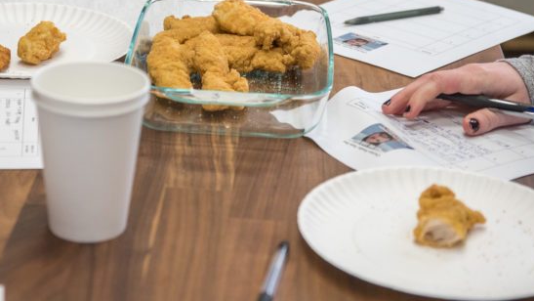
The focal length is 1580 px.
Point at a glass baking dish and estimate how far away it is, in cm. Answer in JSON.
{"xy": [266, 89], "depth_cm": 139.5}
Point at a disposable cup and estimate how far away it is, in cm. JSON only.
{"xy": [90, 145], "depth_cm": 113.8}
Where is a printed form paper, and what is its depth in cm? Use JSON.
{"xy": [450, 144], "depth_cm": 134.5}
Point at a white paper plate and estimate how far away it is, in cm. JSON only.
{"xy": [459, 273], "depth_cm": 114.7}
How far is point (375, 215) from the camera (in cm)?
121.3
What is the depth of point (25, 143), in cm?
131.3
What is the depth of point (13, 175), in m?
1.265
